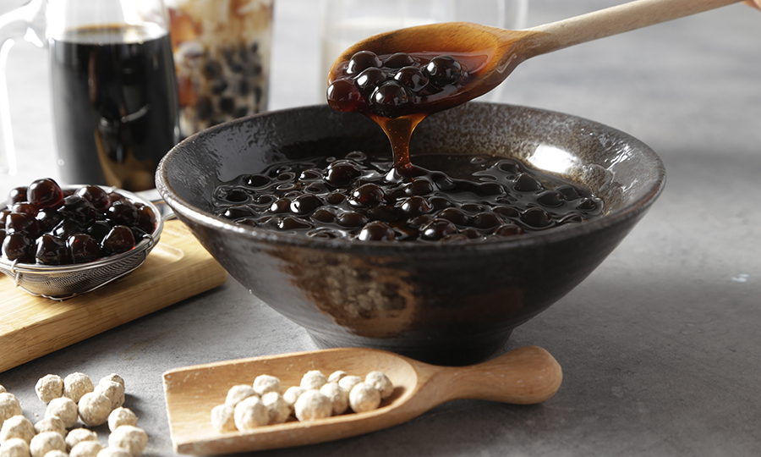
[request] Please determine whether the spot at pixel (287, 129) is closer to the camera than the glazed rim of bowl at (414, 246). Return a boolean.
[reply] False
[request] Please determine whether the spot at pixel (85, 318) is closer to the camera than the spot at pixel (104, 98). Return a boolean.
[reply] True
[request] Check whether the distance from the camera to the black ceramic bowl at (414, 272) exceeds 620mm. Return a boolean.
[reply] False
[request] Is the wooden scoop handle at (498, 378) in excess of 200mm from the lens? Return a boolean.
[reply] True
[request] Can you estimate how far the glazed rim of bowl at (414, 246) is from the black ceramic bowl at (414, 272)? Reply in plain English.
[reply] The distance separating the black ceramic bowl at (414, 272) and the glazed rim of bowl at (414, 246) is roughly 11mm.
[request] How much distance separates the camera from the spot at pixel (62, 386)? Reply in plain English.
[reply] As far as I can tell, the spot at pixel (62, 386) is 416mm from the camera.
